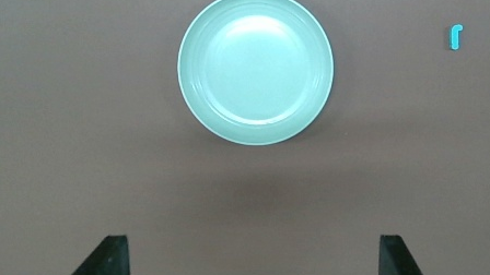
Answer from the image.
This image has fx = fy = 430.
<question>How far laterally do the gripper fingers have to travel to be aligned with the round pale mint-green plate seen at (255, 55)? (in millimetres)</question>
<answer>25 millimetres to the left to line up with the round pale mint-green plate seen at (255, 55).</answer>
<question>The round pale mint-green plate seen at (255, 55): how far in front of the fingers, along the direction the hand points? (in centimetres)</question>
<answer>Something like 39.6 centimetres.</answer>
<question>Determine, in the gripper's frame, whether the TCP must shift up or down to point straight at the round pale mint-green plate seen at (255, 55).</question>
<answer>For pointing at the round pale mint-green plate seen at (255, 55), the required vertical shift in the end effector's frame is up.</answer>
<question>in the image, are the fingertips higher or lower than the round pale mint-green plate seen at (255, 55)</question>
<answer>In the image, the fingertips appear lower than the round pale mint-green plate seen at (255, 55).</answer>
